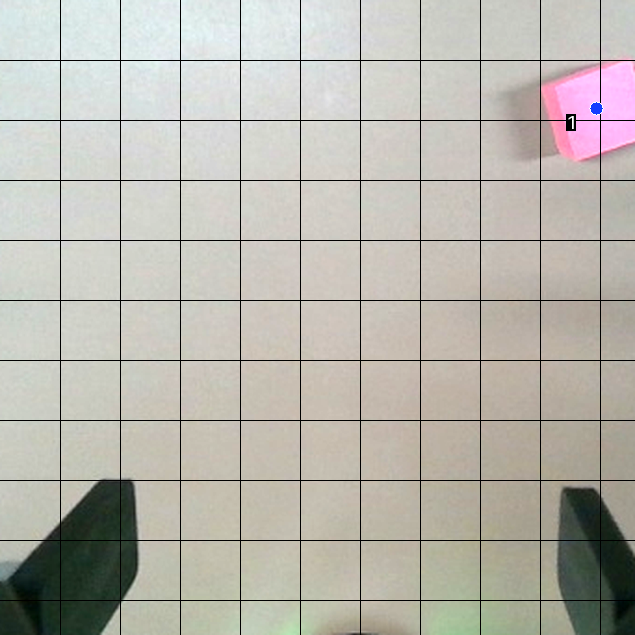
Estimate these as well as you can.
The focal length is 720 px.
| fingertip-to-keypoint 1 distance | 44.1 cm |
